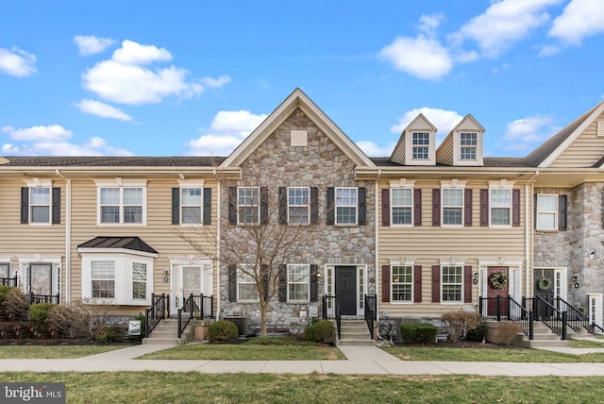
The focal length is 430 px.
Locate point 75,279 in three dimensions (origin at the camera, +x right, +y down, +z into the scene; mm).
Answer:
(-8599, 2962, 16281)

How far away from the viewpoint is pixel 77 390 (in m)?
6.92

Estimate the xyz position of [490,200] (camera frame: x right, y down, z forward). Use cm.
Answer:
(729, -5, 1658)

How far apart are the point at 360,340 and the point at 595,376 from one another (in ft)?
21.3

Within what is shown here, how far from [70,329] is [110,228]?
401 centimetres

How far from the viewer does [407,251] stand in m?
16.4

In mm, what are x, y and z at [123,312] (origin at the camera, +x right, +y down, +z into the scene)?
(-6552, 4063, 15680)

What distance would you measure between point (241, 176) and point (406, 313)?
8111 mm

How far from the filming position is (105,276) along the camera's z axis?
50.1 feet

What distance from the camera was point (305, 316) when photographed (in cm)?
1590

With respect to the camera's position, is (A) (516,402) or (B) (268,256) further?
(B) (268,256)

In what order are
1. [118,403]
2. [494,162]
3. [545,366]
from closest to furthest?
[118,403], [545,366], [494,162]

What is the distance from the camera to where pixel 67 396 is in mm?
6578

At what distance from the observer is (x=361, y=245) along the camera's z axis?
1628 centimetres

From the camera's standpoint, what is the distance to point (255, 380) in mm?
7508

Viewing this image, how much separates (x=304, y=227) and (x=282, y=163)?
257 cm

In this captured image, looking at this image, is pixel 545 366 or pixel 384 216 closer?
pixel 545 366

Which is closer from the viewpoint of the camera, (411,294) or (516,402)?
(516,402)

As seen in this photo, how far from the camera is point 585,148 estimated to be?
54.0 ft

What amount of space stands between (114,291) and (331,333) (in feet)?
25.6

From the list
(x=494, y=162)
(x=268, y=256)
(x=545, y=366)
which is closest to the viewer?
(x=545, y=366)

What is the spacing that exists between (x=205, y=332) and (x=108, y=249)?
4491 millimetres

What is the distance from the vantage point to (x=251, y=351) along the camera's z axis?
35.8 ft
